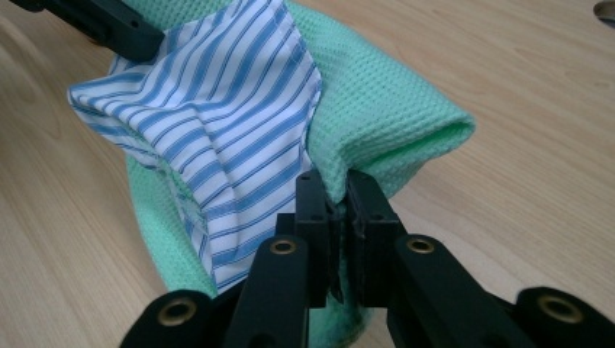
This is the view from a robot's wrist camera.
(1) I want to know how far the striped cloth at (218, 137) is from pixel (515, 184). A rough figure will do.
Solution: roughly 17 centimetres
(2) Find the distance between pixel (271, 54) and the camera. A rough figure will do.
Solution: roughly 13 centimetres
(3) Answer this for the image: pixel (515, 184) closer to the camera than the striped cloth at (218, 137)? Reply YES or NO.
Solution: NO
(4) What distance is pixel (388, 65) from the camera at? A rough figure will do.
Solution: roughly 10 centimetres
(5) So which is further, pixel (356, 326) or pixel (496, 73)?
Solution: pixel (496, 73)
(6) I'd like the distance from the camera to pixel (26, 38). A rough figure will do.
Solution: roughly 27 centimetres
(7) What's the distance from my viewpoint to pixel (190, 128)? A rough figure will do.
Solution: roughly 12 centimetres
